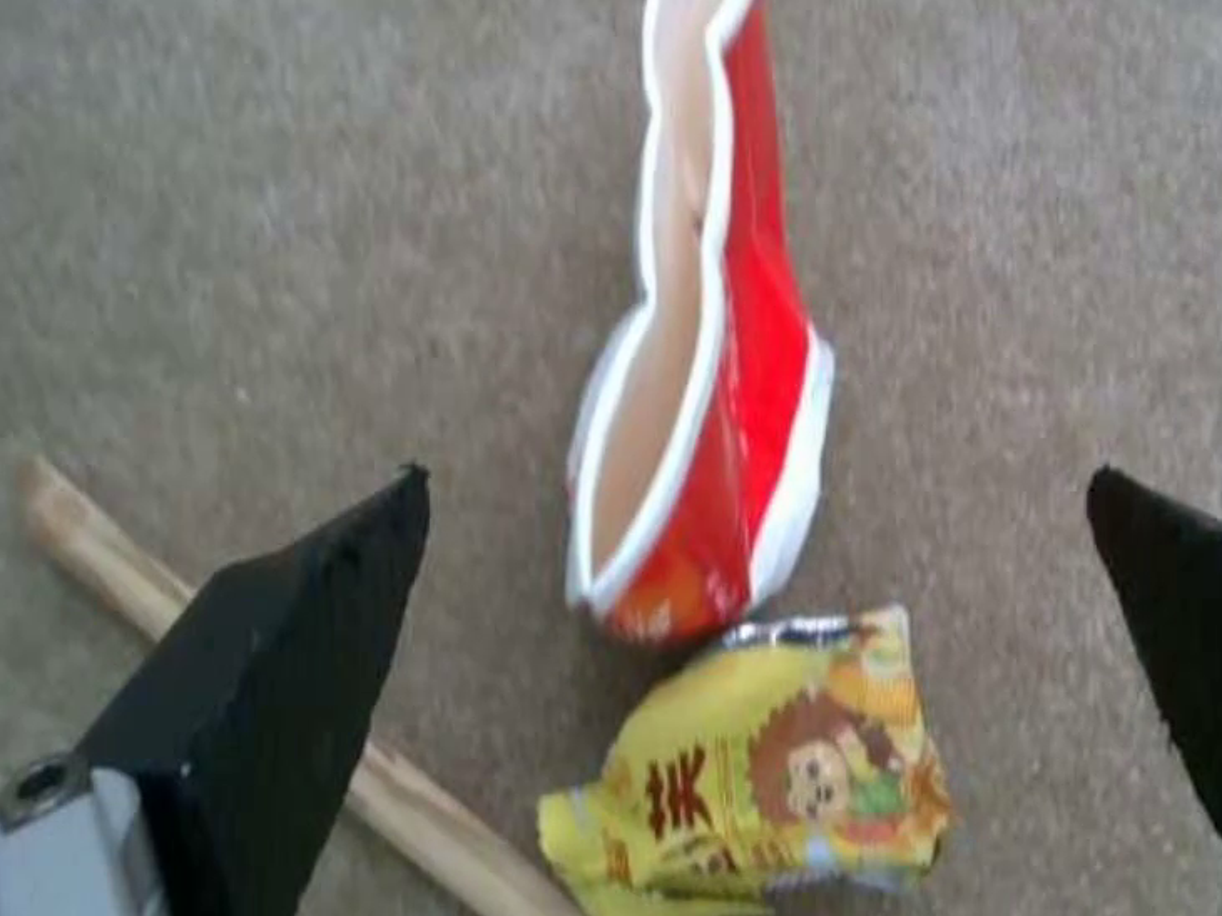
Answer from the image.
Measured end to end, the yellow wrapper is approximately 10.5cm.
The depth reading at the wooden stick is 21.6cm.
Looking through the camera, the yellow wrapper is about 21.7cm away.
